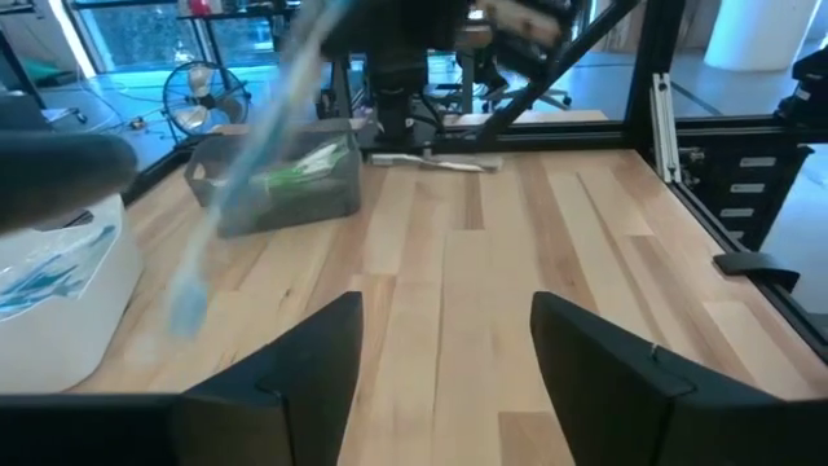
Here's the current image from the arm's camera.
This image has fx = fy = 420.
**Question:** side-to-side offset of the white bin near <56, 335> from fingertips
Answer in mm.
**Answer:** Approximately 276 millimetres to the left.

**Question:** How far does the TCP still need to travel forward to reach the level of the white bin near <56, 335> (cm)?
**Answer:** Approximately 16.4 centimetres.

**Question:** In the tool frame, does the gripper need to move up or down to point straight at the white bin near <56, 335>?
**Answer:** Move the gripper down.

